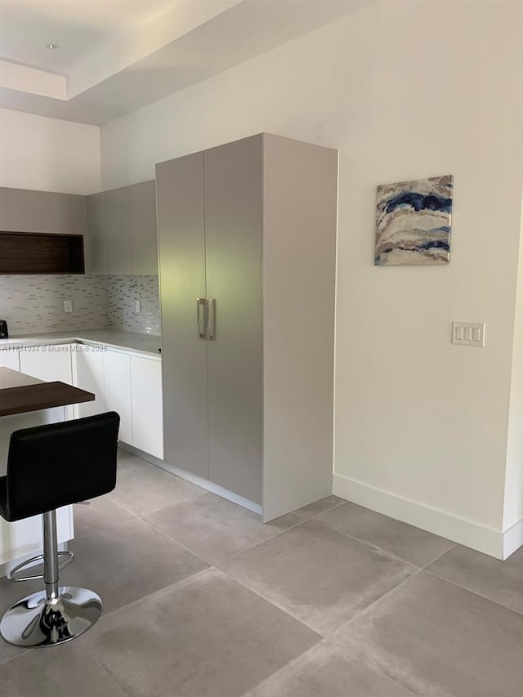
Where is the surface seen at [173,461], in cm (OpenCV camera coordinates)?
(-61, 78, 373)

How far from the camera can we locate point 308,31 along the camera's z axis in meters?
3.19

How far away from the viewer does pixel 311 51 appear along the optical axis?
322 cm

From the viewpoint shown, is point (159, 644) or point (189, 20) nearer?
point (159, 644)

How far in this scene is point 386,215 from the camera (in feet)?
9.68

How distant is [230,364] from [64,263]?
267cm

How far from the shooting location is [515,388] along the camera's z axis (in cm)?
258

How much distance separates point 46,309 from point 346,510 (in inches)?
132

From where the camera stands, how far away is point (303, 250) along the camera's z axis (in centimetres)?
305

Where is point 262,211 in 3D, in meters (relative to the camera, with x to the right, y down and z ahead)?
(0.01, -0.72, 2.84)

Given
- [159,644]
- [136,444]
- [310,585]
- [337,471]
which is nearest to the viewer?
[159,644]

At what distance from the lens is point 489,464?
268 centimetres

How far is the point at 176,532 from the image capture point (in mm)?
2979

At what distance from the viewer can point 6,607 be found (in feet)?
7.54

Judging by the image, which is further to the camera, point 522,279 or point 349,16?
point 349,16

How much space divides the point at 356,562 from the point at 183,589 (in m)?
0.85

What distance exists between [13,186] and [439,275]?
3.80m

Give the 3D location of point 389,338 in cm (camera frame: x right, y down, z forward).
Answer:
(72, -6, 304)

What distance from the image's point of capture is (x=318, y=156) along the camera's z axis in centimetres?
307

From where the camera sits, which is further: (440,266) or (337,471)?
(337,471)

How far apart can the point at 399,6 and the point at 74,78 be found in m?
2.65

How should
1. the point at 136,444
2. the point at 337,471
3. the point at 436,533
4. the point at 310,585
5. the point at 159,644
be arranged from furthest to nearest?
1. the point at 136,444
2. the point at 337,471
3. the point at 436,533
4. the point at 310,585
5. the point at 159,644

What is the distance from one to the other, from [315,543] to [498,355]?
1333mm
